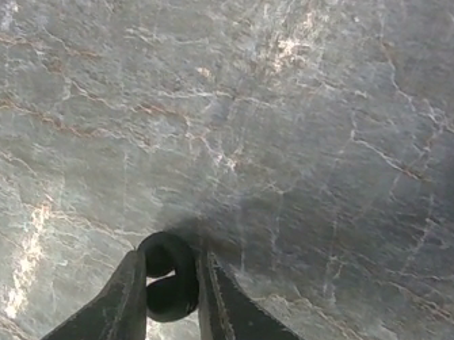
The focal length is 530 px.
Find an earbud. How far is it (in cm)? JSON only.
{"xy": [170, 277], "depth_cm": 15.4}
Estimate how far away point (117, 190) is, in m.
0.166
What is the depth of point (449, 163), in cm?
11.5
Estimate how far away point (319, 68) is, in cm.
12.4
